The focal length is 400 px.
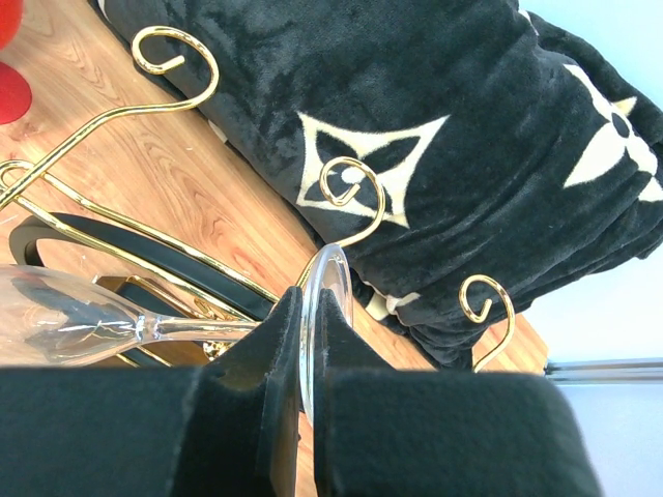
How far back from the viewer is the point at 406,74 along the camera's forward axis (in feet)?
1.099

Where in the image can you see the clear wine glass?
(61, 326)

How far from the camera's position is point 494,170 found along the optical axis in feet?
1.165

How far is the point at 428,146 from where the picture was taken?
352mm

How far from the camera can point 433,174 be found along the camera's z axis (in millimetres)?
361

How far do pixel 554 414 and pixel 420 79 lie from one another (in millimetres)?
346

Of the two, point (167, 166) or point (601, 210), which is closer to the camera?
point (601, 210)

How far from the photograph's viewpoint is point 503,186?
0.359 metres

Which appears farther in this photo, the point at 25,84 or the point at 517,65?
the point at 25,84

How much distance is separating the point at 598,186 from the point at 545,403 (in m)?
0.418

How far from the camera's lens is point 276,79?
36.4cm

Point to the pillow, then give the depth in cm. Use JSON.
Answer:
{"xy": [435, 93], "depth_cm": 33.9}

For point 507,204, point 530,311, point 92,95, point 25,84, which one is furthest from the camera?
point 530,311

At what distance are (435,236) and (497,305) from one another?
12.2 cm

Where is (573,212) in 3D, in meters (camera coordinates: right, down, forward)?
(0.228, -0.031, 0.372)

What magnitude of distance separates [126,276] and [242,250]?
0.440 feet

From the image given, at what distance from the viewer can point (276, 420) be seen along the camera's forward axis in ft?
0.207

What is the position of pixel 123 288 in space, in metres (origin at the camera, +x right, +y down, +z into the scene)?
(-0.187, 0.039, 0.367)

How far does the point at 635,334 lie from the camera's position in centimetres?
65.4
